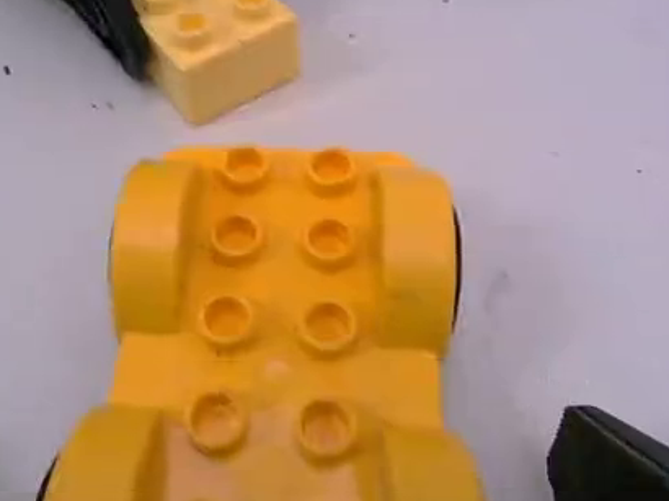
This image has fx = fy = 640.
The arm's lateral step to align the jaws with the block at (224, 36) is 0.006m to the left.
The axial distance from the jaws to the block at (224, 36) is 0.084m.
